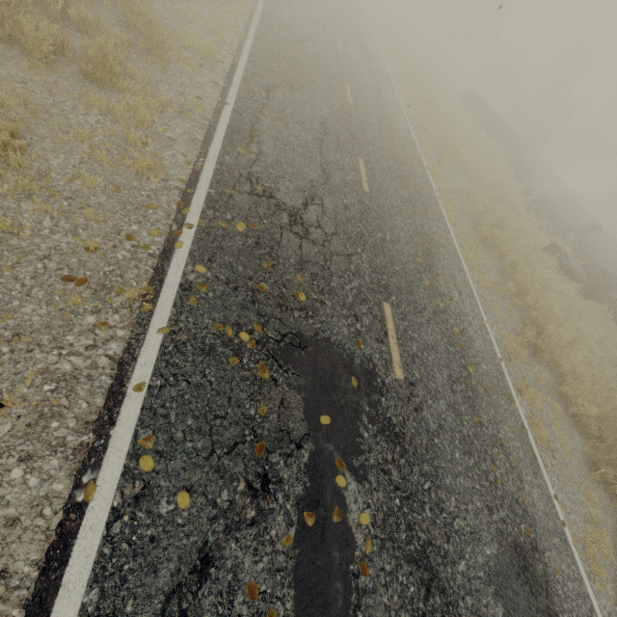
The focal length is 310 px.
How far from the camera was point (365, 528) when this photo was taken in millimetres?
3494

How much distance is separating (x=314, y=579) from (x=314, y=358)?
2.37 m

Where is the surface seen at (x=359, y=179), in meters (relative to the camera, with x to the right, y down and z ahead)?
(1.30, -3.31, 7.94)

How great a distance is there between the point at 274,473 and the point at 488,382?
16.9 ft

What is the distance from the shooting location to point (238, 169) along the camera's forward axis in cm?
576

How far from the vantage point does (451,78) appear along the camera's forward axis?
2978 cm

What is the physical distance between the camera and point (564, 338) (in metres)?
8.46

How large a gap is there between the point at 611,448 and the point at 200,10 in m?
16.3

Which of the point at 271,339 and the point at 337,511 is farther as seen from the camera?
the point at 271,339

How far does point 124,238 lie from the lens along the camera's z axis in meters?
4.07

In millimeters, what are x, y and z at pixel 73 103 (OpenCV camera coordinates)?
(-3641, -3178, 4785)

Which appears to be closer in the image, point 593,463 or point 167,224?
point 167,224

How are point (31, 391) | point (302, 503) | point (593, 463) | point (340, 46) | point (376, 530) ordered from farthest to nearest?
point (340, 46) > point (593, 463) > point (376, 530) > point (302, 503) > point (31, 391)

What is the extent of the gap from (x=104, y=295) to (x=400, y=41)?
1159 inches

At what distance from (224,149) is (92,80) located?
7.64 feet

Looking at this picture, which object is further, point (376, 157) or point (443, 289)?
point (376, 157)

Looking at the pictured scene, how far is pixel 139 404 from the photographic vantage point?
308 centimetres

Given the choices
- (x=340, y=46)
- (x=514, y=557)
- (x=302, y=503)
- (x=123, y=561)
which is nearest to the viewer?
(x=123, y=561)

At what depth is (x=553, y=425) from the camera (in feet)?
24.1

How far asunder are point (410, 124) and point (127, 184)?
13343mm

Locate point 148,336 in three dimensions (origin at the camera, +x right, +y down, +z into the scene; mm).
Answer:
(-1788, 319, 3457)

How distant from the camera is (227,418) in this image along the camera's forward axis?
11.1 ft

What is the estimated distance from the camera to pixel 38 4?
18.3 feet
